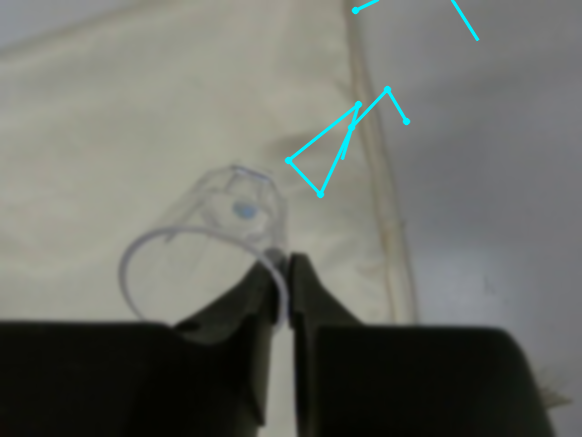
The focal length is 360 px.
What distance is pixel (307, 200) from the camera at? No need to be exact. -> Roughly 246 mm.
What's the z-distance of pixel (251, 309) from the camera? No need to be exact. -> Close to 87 mm.
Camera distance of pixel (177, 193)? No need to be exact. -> Estimated at 259 mm.
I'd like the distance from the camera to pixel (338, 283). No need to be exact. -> 256 mm, roughly.
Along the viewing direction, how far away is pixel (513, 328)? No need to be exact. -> It's about 249 mm away.
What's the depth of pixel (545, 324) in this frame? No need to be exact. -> About 245 mm.
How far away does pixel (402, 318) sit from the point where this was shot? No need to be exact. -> The depth is 257 mm.
